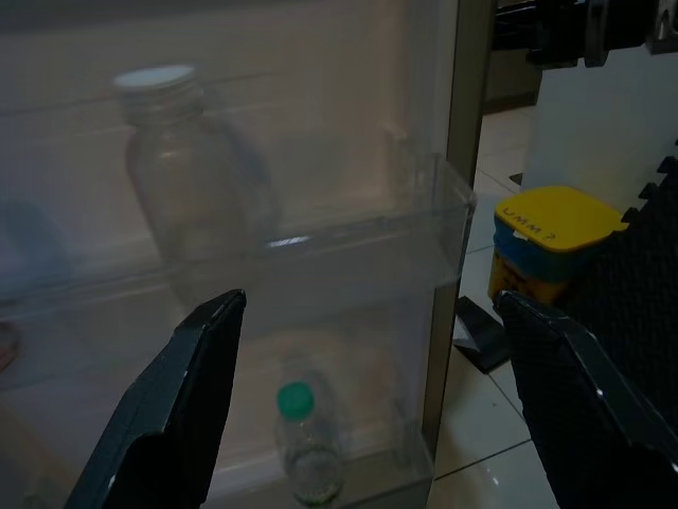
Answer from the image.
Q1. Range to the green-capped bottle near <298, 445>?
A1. From where the picture was taken, the green-capped bottle near <298, 445> is about 16.4 inches away.

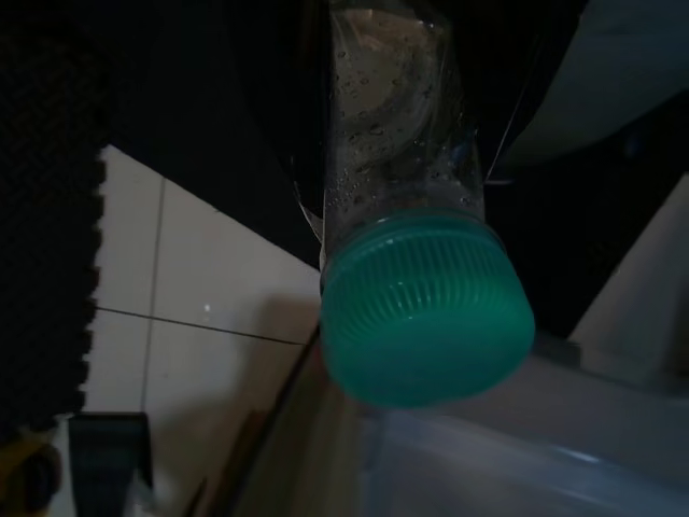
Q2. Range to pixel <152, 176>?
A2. From where the picture was taken, pixel <152, 176> is about 26.1 inches away.

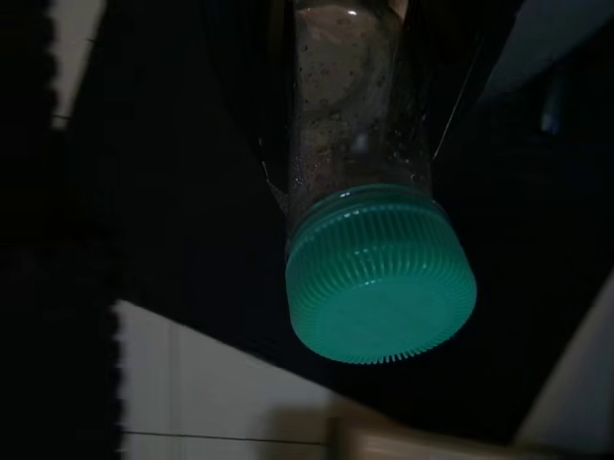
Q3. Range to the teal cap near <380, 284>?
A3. From where the picture was taken, the teal cap near <380, 284> is about 2.3 inches away.

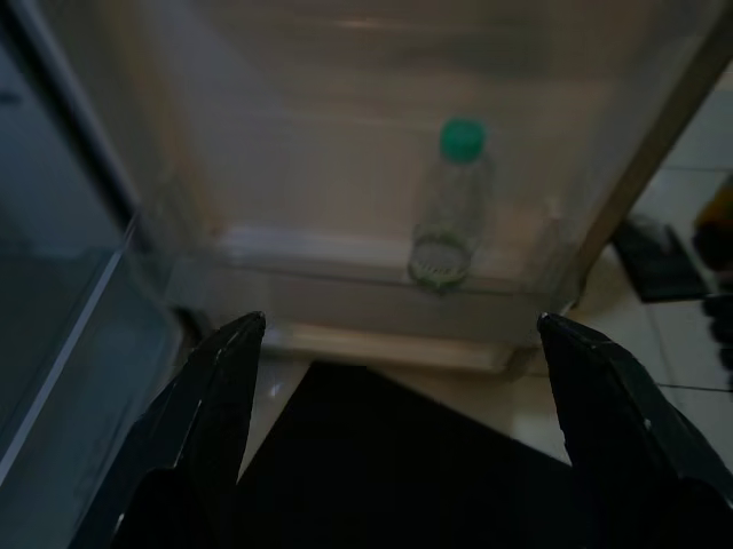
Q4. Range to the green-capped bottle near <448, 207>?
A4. From where the picture was taken, the green-capped bottle near <448, 207> is about 14.6 inches away.

